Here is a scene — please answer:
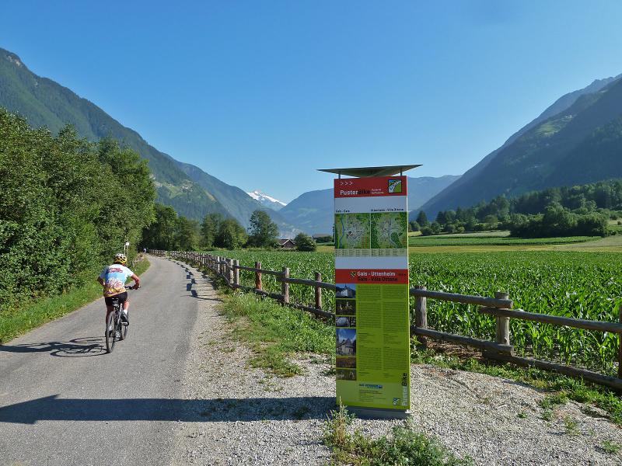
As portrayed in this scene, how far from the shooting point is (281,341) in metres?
8.66

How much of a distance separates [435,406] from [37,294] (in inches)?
561

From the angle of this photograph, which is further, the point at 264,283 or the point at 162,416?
the point at 264,283

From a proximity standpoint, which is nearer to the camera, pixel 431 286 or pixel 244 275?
pixel 431 286

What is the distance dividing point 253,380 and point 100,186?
2730 cm

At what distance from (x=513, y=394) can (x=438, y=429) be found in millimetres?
1670

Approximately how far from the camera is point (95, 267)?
69.9 ft

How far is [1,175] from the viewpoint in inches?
506

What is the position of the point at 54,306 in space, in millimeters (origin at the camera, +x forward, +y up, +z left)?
(13000, -2355, 8235)

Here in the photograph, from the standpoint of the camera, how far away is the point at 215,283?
2331 cm

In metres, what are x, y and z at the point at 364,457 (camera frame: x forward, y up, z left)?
(3.95, -2.18, -0.52)

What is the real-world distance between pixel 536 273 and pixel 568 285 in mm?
7640

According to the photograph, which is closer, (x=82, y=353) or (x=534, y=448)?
(x=534, y=448)

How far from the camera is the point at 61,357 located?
7.81m

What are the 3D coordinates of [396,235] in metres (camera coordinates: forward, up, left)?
(4.98, -0.03, -1.05)

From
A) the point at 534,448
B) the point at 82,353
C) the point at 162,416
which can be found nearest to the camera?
the point at 534,448

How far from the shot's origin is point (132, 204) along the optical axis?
42.3 meters

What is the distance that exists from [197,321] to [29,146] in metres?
12.1

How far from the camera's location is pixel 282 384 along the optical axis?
20.1ft

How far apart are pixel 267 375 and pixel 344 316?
87.5 inches

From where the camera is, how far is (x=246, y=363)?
24.0 ft

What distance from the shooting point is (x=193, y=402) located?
18.0 feet

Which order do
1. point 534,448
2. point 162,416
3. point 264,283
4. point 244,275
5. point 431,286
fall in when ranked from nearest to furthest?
point 534,448, point 162,416, point 431,286, point 264,283, point 244,275
